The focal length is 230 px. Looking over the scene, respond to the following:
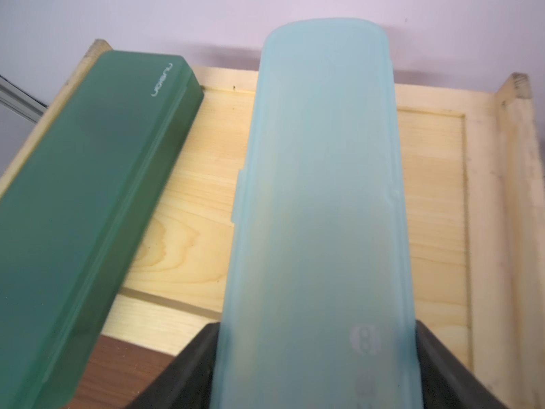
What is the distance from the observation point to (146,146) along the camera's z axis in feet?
0.494

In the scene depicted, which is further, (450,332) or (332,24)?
(332,24)

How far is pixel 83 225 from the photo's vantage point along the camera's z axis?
0.445 feet

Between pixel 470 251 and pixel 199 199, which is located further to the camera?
pixel 199 199

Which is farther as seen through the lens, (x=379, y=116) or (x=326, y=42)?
(x=326, y=42)

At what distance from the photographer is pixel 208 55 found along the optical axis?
283mm

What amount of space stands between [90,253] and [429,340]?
157mm

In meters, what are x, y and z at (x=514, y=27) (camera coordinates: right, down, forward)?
(0.202, -0.139, 0.168)

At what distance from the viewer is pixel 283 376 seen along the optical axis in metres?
0.088

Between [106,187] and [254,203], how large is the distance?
0.298 feet

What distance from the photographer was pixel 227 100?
0.600 feet

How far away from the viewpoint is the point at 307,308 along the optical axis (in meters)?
0.094

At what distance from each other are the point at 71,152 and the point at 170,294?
106 millimetres

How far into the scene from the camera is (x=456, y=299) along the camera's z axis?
0.108m

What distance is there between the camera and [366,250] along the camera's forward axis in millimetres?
97

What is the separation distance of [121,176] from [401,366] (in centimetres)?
16.5

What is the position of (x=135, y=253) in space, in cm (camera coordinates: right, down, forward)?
(-8.0, 2.7, 14.7)

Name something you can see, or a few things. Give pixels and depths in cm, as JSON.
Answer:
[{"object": "teal case", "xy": [318, 176], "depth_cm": 11.0}]
